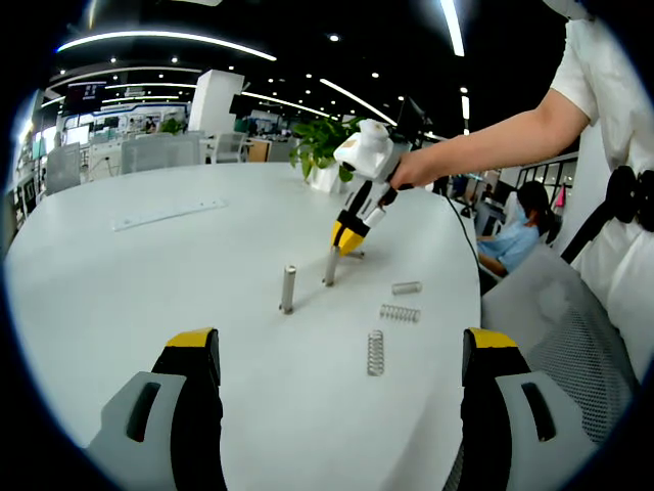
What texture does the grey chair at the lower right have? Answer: A fine mesh
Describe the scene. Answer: A white table in an office holds several small metal springs and cylindrical pins, with a potted plant at the back. A person in white reaches in from the right with a hand-held gripper that has yellow on its tips. Behind the table are chairs, desks and a dark ceiling with bright strip lights.
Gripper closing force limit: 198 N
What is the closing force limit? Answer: 198 N
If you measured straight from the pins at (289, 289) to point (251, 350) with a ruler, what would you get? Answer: around 74 mm
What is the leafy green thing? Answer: A potted plant
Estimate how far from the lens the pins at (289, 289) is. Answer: around 217 mm
